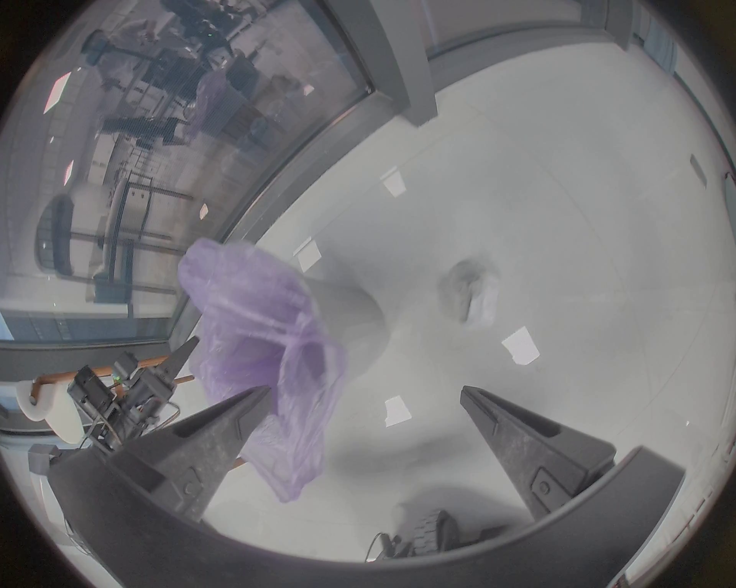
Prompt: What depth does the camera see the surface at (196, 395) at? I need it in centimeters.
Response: Its depth is about 71.9cm.

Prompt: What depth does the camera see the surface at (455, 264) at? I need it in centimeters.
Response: Its depth is about 34.8cm.

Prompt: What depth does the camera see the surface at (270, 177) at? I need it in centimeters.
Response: Its depth is about 48.1cm.

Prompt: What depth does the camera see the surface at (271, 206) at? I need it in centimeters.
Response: Its depth is about 48.2cm.

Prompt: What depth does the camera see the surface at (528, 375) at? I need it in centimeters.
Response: Its depth is about 27.9cm.

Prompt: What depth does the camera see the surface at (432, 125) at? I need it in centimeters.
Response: Its depth is about 36.4cm.

